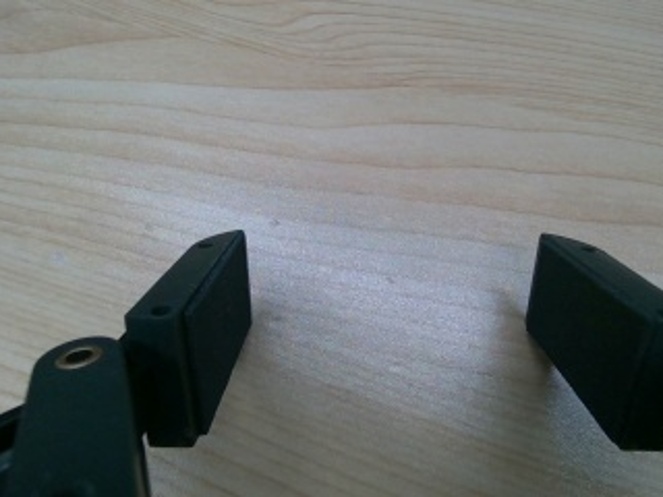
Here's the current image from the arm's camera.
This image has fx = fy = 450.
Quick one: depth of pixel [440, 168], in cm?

12.8 centimeters

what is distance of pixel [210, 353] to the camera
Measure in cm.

7.3 centimeters

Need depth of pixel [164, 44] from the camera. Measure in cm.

15.3 centimeters

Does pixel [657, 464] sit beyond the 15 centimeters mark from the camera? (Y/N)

N

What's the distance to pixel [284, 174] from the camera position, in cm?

12.8 centimeters

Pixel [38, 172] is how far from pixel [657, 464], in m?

0.166 meters

